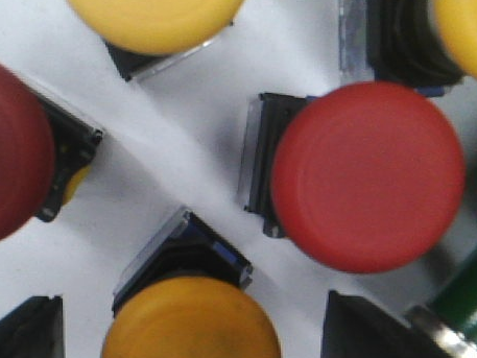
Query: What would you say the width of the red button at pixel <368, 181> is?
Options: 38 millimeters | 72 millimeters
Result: 38 millimeters
